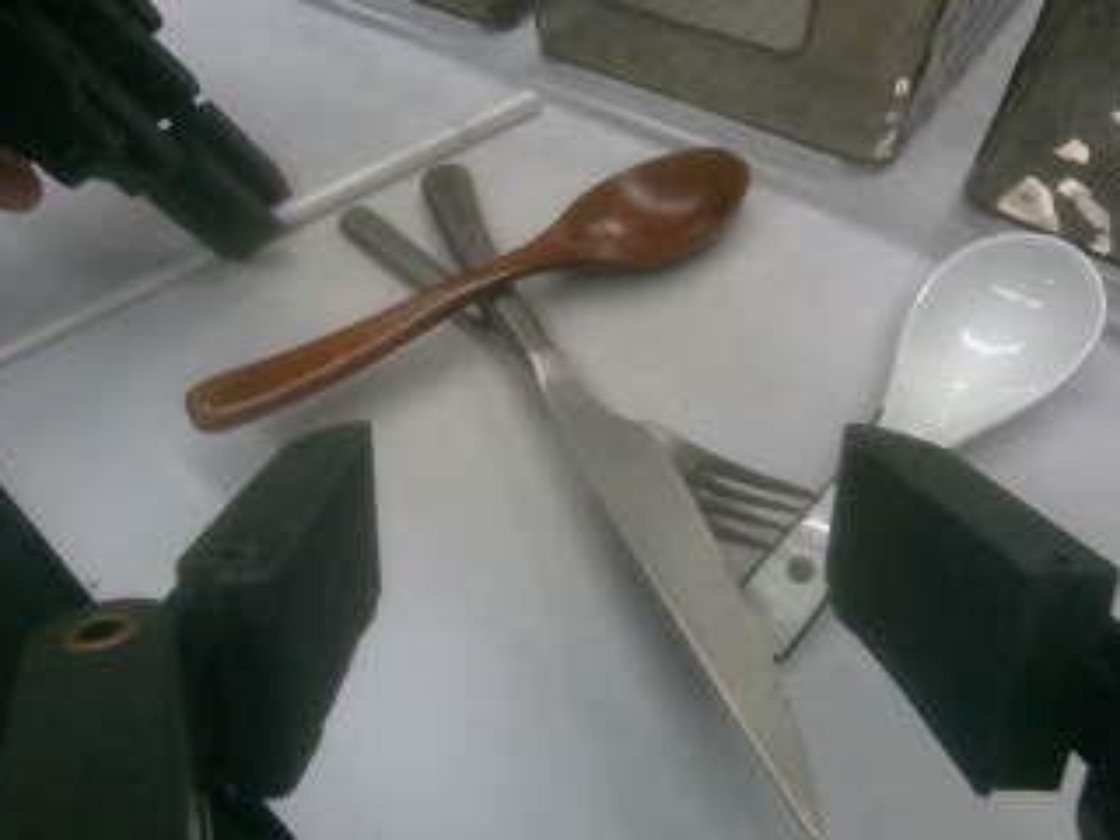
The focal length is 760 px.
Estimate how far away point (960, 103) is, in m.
0.266
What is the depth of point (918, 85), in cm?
23.3
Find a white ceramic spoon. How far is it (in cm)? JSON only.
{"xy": [999, 323], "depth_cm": 19.9}
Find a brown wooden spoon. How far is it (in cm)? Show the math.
Position in the image: (495, 285)
Endpoints: (190, 388), (747, 179)
Size in pixels = √((747 − 190)² + (388 − 179)²) = 595 px
True size ≈ 17.5 cm
Distance from the camera = focal length × true size ÷ size in pixels = 760 × 17.5 ÷ 595 = 22.4 cm
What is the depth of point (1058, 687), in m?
0.069
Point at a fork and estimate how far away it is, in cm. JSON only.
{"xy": [729, 491], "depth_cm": 19.3}
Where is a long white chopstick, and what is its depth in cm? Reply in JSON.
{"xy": [393, 159], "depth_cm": 28.7}
